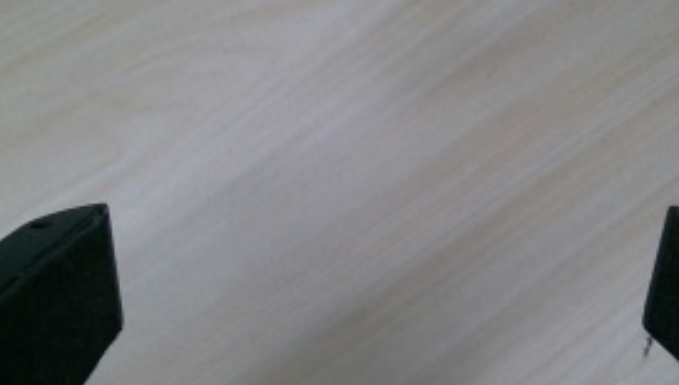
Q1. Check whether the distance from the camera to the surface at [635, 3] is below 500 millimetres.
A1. yes

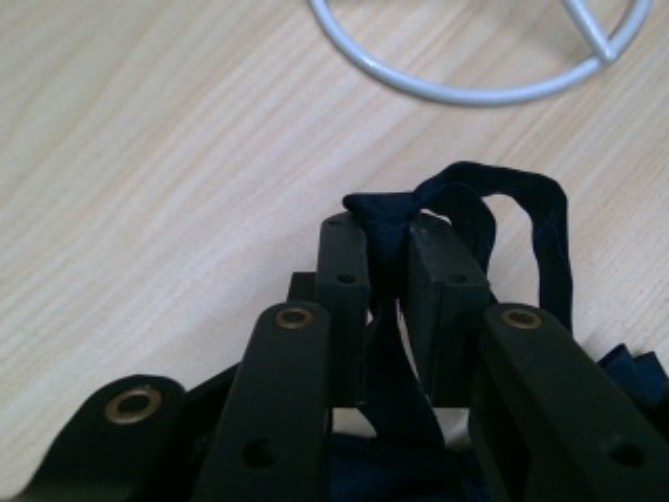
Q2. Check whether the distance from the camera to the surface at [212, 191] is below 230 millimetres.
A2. yes

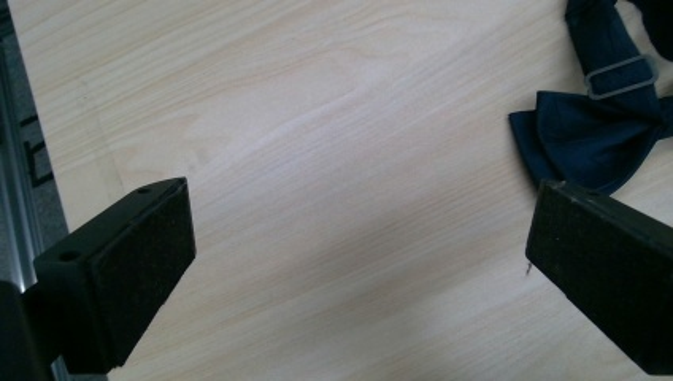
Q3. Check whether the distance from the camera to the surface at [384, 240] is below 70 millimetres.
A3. no

